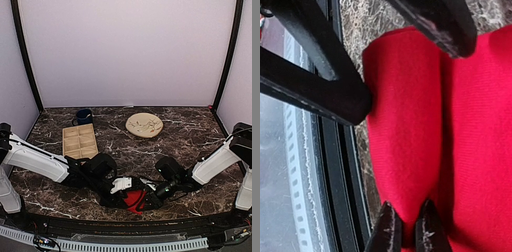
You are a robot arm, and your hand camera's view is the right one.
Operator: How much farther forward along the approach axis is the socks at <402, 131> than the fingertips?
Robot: 1.1cm in the pointing direction.
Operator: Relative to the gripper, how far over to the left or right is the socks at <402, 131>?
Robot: It's 0.2cm left.
